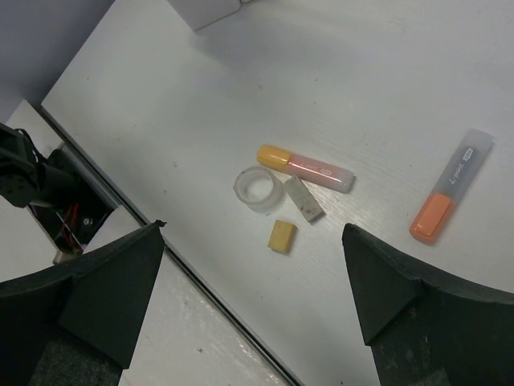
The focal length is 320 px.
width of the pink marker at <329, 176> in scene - 2.5 cm
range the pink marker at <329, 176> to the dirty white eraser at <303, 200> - 3.8 cm
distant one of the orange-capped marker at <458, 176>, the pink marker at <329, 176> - the pink marker
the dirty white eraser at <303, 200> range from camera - 34.6 cm
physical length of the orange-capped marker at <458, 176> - 12.2 cm
